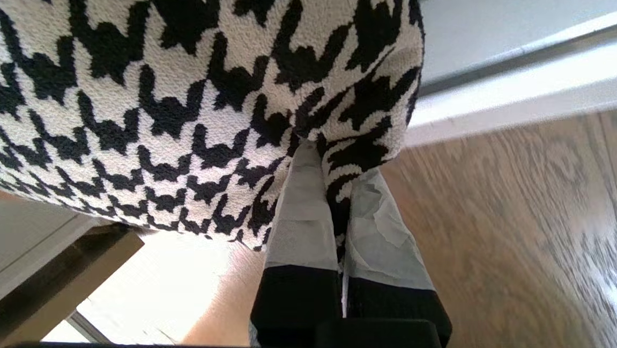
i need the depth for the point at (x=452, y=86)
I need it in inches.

6 in

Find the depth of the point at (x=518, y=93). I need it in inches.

6 in

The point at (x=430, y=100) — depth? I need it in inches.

6 in

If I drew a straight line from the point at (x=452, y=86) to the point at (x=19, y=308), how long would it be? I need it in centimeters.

75 cm

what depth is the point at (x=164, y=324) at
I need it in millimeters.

1252 mm

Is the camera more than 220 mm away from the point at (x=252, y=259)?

yep

